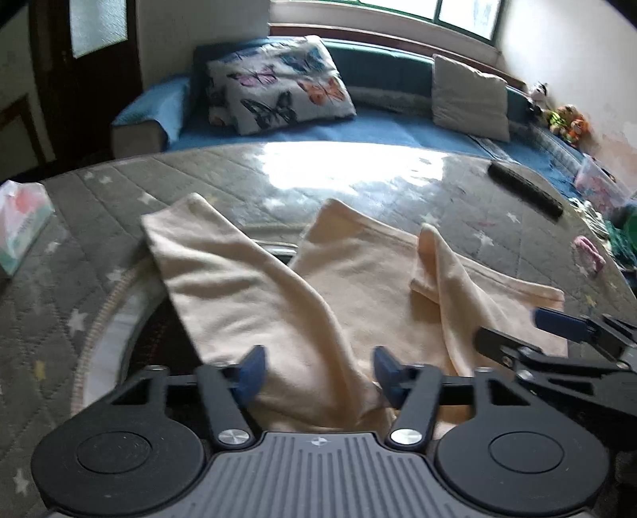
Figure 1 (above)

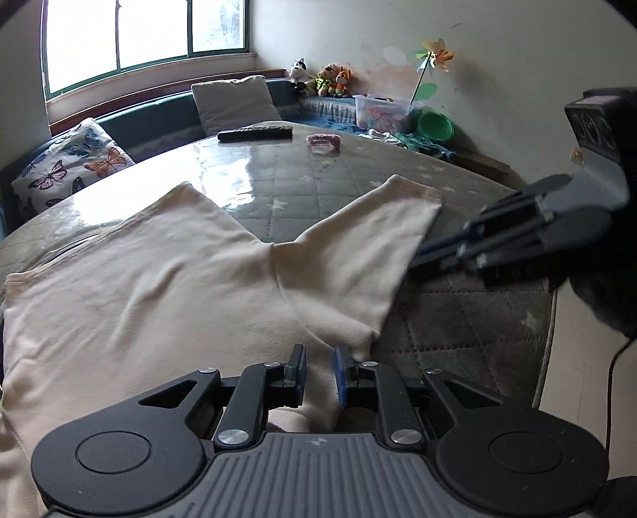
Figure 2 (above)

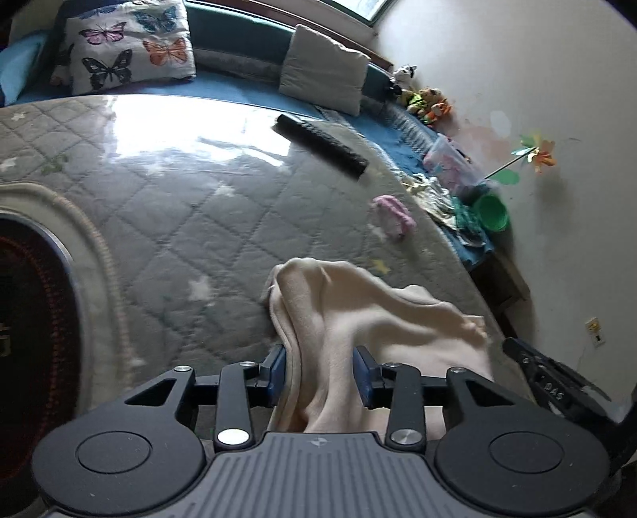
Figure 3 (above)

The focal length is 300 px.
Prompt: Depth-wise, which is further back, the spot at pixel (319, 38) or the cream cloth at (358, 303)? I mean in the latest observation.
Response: spot at pixel (319, 38)

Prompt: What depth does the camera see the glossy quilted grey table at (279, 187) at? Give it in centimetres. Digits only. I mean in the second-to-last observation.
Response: 37.3

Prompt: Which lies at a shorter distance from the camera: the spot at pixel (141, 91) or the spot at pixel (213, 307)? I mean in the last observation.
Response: spot at pixel (213, 307)

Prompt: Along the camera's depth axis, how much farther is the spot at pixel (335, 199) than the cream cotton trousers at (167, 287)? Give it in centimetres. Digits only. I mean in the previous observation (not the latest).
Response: 12.6

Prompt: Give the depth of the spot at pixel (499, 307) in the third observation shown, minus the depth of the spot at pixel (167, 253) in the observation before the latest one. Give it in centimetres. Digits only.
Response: 131.1

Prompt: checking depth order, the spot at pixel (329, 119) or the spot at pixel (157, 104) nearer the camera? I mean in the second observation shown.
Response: spot at pixel (157, 104)

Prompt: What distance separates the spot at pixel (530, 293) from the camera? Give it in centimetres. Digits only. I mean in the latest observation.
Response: 149.3

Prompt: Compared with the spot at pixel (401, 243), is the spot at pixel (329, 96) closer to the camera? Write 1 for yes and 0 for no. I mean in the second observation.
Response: 0

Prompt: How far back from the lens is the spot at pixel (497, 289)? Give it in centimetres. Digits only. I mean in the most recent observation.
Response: 153.8

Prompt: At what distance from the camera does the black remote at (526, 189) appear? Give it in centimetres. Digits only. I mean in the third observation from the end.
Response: 40.9

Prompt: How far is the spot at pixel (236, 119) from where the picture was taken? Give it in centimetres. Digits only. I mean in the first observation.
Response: 111.2

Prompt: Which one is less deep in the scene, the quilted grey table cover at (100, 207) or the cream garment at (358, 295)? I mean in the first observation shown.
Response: cream garment

